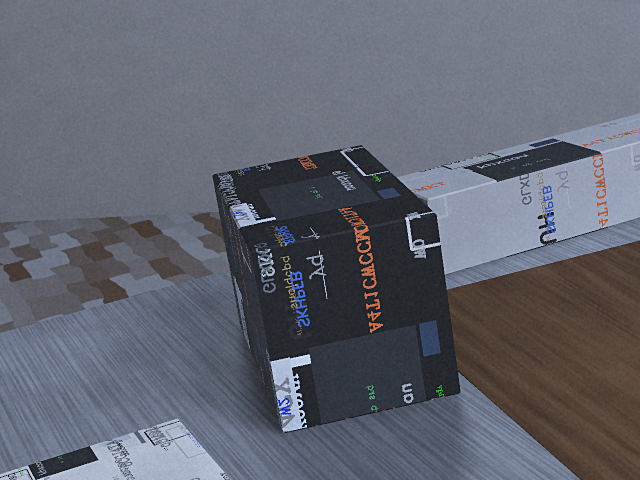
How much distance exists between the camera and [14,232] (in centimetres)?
355.0

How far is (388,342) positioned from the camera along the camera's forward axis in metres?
0.49

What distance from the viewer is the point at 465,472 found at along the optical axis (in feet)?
1.44

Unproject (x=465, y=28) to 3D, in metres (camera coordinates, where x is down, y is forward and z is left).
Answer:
(-0.480, 3.053, -0.330)

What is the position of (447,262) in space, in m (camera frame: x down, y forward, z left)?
(0.010, 0.622, -0.059)

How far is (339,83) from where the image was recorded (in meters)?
3.20

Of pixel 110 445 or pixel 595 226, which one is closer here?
pixel 110 445

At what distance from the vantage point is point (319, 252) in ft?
1.55

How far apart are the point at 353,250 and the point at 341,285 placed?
1.3 cm

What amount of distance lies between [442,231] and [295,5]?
103.03 inches

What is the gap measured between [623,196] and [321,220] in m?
0.22

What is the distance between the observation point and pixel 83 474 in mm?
482

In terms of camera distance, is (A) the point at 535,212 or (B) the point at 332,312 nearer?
(B) the point at 332,312

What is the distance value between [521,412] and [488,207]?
16.8cm

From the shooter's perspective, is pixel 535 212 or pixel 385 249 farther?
pixel 535 212

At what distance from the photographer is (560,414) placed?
468mm

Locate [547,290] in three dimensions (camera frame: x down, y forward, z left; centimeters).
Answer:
(2.2, 58.4, -9.9)

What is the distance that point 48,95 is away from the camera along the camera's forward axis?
137.28 inches

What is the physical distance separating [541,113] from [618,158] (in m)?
2.45

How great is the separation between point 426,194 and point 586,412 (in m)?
0.18

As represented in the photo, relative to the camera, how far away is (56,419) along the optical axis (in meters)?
0.53
